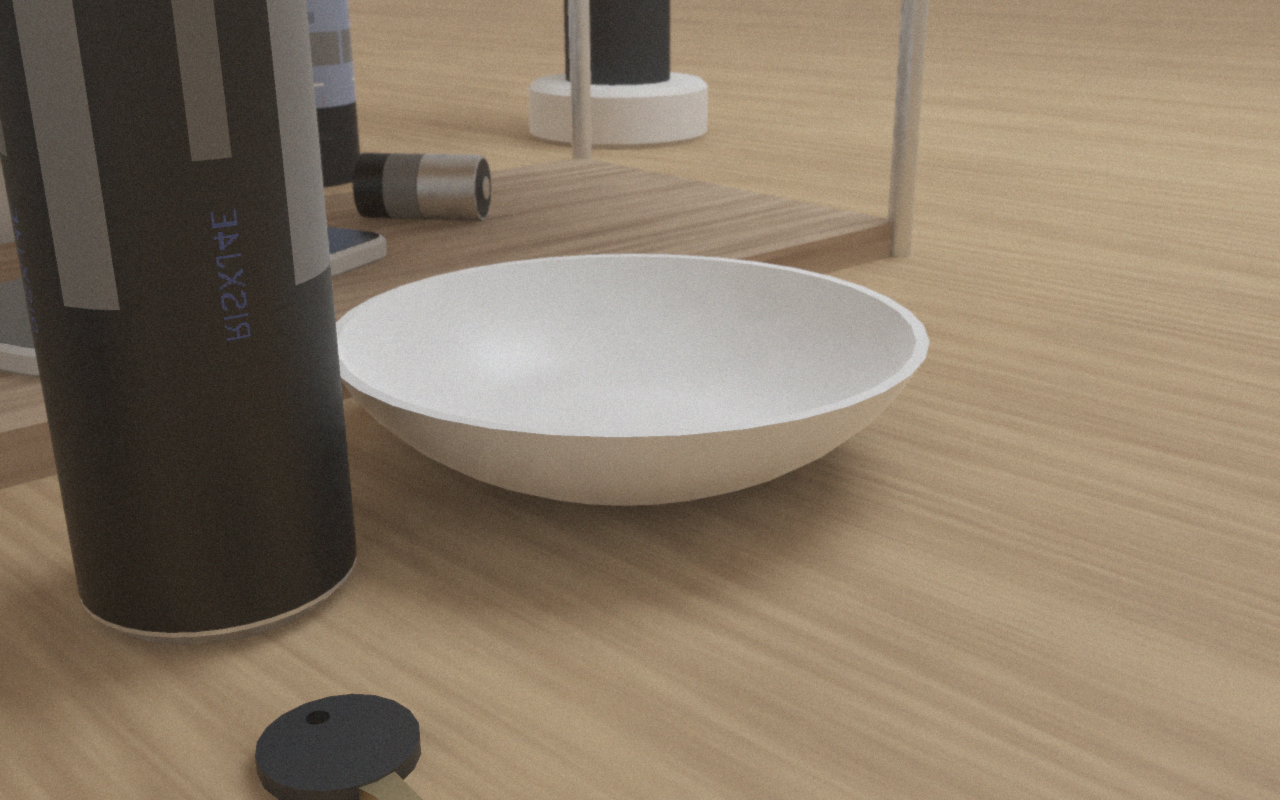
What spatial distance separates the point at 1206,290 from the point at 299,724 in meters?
0.38

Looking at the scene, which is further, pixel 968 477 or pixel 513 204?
pixel 513 204

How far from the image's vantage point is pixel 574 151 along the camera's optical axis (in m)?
0.64

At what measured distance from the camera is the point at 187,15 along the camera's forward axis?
0.645ft

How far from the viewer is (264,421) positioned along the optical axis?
223 millimetres

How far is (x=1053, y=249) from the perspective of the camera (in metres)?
0.52

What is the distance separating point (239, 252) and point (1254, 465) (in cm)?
24.3

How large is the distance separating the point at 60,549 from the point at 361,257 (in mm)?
186

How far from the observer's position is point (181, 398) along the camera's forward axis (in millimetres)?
215

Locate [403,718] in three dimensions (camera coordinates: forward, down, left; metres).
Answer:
(0.208, 0.052, 0.039)

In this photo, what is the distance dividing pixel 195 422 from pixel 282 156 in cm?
4.8

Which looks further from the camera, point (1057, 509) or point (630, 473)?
point (1057, 509)

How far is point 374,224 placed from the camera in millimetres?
505

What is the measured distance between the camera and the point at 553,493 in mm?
270

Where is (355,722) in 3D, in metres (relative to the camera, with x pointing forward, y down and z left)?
(0.207, 0.053, 0.046)

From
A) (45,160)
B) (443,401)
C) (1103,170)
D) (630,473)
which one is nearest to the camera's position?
(45,160)

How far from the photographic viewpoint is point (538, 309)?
368 mm
